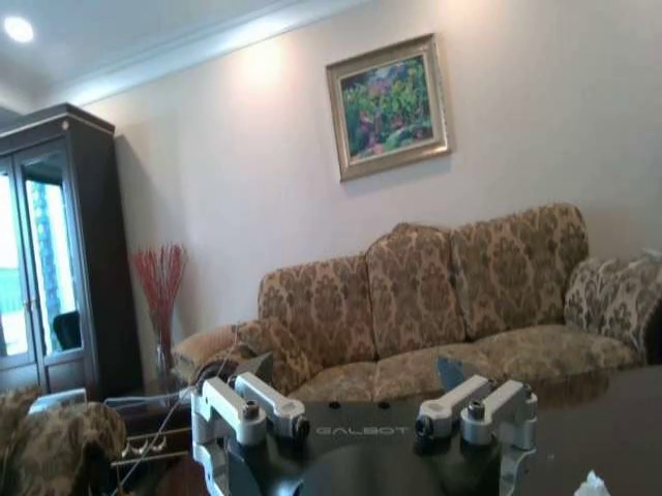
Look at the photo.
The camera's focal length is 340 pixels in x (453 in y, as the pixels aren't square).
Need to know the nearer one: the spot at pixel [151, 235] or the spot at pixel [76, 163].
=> It looks like the spot at pixel [76, 163] is nearer.
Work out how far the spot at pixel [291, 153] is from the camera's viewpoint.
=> The spot at pixel [291, 153] sits about 2.55 meters away.
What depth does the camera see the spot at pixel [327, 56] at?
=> About 2.52 meters.
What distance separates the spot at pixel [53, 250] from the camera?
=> That's 2.43 meters.
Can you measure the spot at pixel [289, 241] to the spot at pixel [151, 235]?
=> Somewhere around 1.17 meters.
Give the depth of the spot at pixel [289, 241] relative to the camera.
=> It's roughly 2.54 meters from the lens.
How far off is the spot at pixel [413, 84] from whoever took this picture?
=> It's 2.40 meters away.
